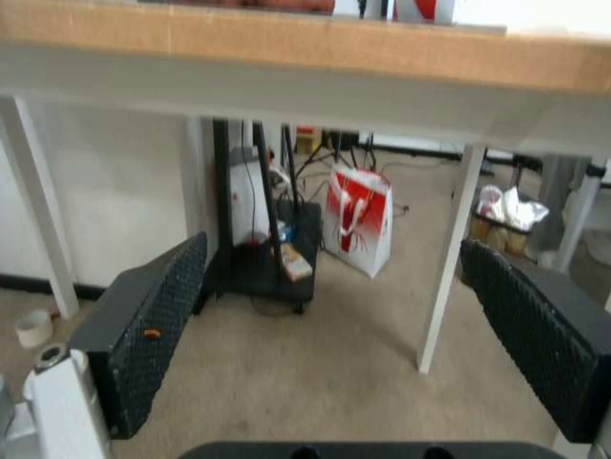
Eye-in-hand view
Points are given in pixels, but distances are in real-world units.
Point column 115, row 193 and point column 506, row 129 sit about 107.0 centimeters from each other.
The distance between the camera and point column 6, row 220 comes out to 107.1 centimeters.
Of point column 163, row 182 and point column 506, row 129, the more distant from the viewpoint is point column 163, row 182.
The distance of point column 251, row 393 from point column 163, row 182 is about 55.0 centimeters.
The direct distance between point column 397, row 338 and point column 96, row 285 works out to 110.9 centimeters.
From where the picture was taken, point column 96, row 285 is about 113.4 centimeters away.
